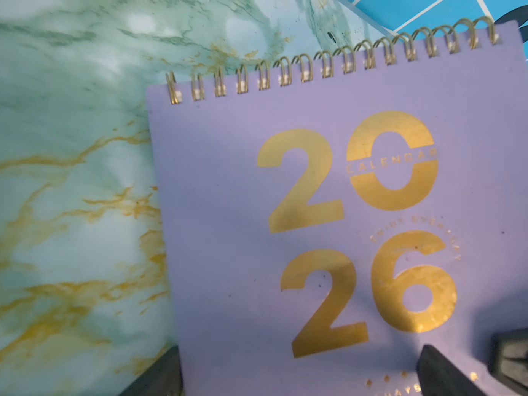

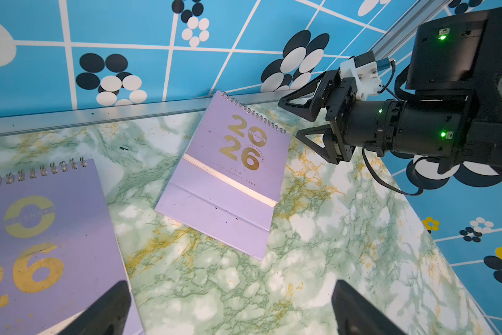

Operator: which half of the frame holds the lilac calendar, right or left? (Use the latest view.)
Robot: left
